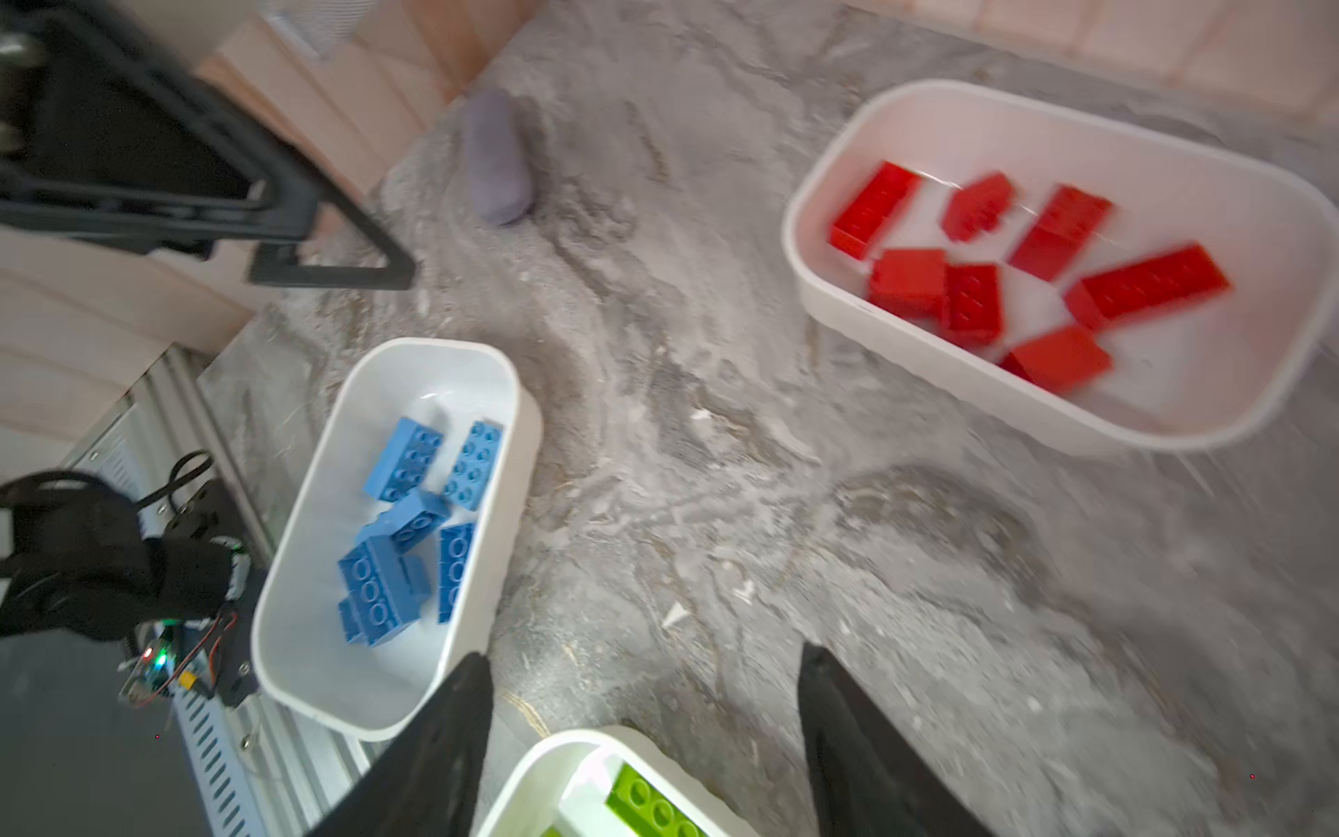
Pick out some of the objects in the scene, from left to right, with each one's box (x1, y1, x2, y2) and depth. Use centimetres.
white plastic bin: [252, 339, 542, 740], 33.4 cm
blue toy brick: [338, 535, 420, 646], 33.1 cm
blue toy brick: [356, 488, 450, 552], 35.4 cm
blue toy brick: [363, 417, 444, 502], 38.0 cm
blue toy brick: [438, 522, 476, 624], 35.1 cm
blue toy brick: [444, 421, 502, 511], 37.4 cm
gray oblong object: [463, 89, 534, 225], 44.9 cm
white plastic bin: [478, 727, 758, 837], 29.4 cm
red toy brick: [829, 162, 921, 261], 33.7 cm
red toy brick: [868, 249, 946, 319], 30.4 cm
red toy brick: [940, 264, 1003, 347], 30.0 cm
red toy brick: [941, 172, 1015, 242], 30.8 cm
red toy brick: [999, 324, 1113, 394], 26.5 cm
red toy brick: [1008, 186, 1113, 282], 28.3 cm
red toy brick: [1065, 243, 1232, 331], 27.0 cm

